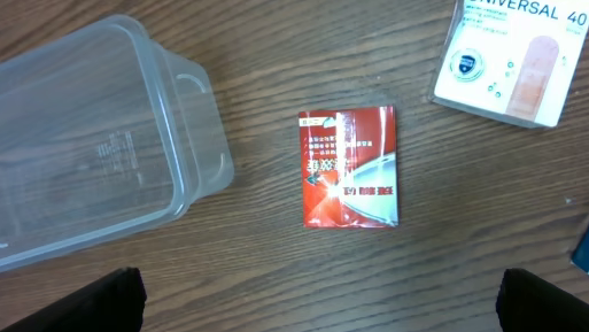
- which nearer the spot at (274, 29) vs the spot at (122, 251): spot at (274, 29)
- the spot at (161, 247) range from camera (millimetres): 352
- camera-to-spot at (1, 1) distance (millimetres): 384
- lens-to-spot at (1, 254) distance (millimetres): 404
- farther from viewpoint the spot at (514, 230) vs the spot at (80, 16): spot at (80, 16)
